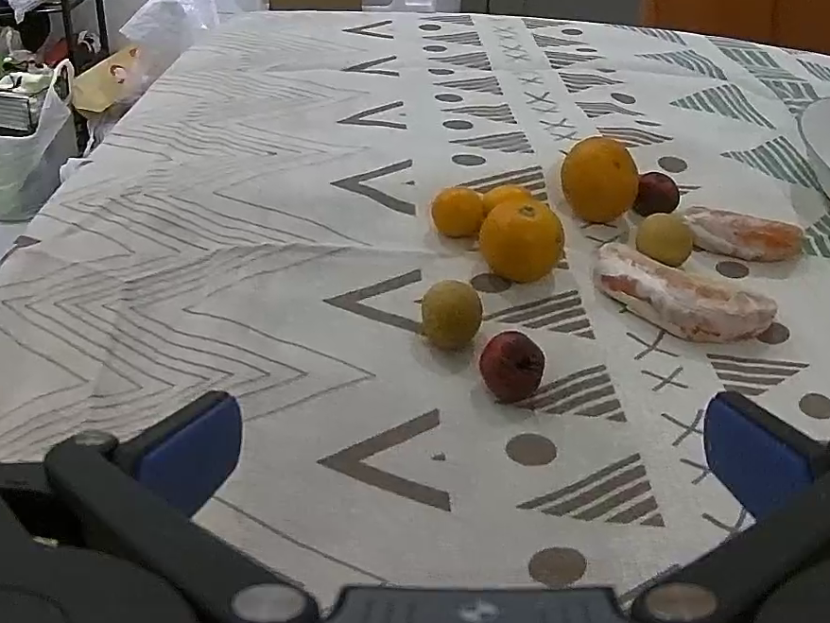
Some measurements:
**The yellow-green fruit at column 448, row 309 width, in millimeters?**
About 24 mm.

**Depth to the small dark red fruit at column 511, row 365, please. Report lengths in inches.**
About 10.0 in.

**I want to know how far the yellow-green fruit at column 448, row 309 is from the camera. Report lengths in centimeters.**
About 27.4 cm.

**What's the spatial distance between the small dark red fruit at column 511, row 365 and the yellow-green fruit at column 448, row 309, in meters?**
About 0.036 m.

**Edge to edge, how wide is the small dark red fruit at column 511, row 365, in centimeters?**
About 2.5 cm.

